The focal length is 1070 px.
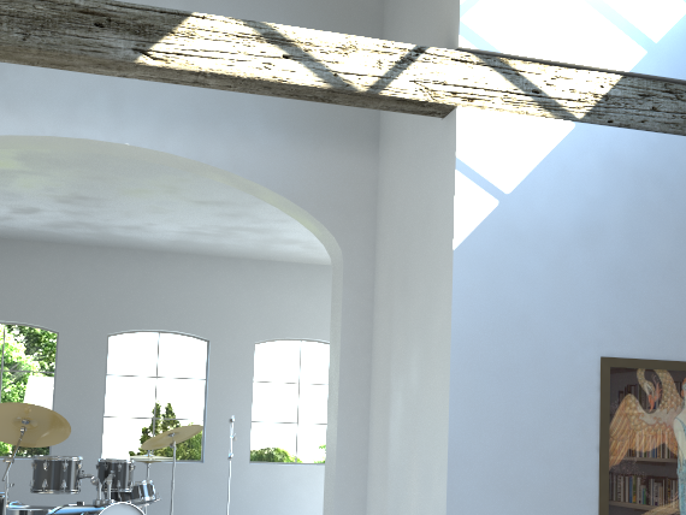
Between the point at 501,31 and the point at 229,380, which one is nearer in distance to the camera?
the point at 501,31

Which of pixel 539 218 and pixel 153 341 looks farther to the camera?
pixel 153 341

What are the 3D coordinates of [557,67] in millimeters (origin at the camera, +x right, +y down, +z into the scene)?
(923, -813, 4584)

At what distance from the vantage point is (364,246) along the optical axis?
18.3 ft

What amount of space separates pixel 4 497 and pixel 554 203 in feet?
16.6

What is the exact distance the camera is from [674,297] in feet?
14.9

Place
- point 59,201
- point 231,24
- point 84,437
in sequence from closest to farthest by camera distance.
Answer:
1. point 231,24
2. point 59,201
3. point 84,437

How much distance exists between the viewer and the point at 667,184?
181 inches

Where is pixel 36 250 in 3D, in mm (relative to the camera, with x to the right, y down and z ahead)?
(-2836, -50, 10256)

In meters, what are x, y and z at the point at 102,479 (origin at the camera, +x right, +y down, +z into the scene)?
(-1.82, 1.69, 8.19)

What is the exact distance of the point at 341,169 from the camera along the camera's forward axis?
5618 mm

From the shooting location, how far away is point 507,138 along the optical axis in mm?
4463

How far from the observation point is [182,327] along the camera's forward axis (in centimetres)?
1044

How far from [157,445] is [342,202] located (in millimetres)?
3839

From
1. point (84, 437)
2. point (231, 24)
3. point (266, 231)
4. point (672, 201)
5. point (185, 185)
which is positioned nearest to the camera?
point (231, 24)

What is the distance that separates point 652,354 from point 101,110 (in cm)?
289

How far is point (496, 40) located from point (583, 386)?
1.50 meters

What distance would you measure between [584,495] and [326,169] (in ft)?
7.28

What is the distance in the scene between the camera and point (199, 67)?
13.9ft

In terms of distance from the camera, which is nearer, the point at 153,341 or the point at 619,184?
the point at 619,184

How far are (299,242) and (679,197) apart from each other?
17.7ft

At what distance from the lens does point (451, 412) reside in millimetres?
4226

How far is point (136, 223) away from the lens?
9142mm
